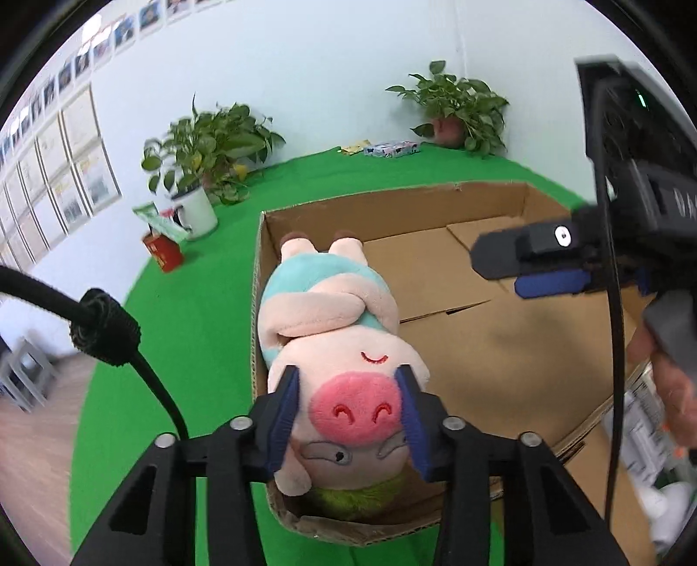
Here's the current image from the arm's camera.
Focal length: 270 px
**Question:** Can you tell how far the flat printed pack at 392,149 is from the camera? Round it.
**Answer:** 0.77 metres.

**Question:** Which of the open cardboard box at 523,348 and the plush pig at 331,322 is at the front, depth-wise?
**Answer:** The plush pig.

**Question:** Depth estimate for the green-covered table at 196,314, please. Round it.
**Answer:** 0.33 metres.

